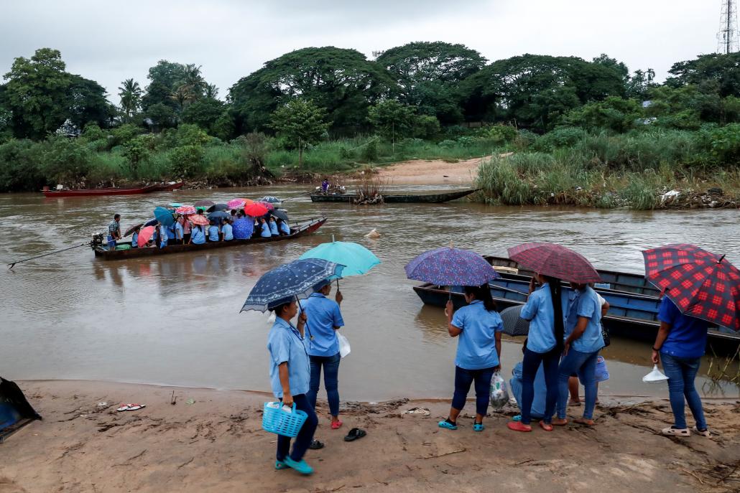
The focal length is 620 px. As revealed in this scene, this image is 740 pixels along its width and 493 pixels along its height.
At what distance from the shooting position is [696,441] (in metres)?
4.82

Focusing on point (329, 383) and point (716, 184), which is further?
point (716, 184)

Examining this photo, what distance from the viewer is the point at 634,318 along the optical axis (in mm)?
8094

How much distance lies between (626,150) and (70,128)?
158ft

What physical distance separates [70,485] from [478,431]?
317 cm

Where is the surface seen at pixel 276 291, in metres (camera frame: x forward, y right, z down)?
(4.23, -0.64, 0.31)

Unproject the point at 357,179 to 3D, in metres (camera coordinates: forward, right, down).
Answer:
(39.66, -0.80, -4.31)

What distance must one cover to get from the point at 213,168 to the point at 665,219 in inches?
1081

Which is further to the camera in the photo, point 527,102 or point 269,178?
point 527,102

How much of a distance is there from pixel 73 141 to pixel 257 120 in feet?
53.5

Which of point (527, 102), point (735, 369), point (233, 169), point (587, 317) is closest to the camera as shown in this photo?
point (587, 317)

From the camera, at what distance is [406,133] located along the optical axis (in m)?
47.4

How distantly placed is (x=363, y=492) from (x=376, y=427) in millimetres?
1329

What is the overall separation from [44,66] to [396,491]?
57.1m

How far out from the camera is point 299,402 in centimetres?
435

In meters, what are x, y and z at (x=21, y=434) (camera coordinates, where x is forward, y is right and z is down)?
(5.58, -3.13, 1.69)

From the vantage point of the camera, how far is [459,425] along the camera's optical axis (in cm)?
535

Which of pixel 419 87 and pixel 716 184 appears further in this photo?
pixel 419 87

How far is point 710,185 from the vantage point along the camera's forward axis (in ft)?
72.7

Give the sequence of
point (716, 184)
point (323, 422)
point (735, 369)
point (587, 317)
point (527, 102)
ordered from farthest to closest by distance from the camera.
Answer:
point (527, 102), point (716, 184), point (735, 369), point (323, 422), point (587, 317)

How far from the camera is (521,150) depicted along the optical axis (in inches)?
1148

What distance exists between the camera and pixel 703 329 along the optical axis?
182 inches

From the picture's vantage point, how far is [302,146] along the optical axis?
44250mm
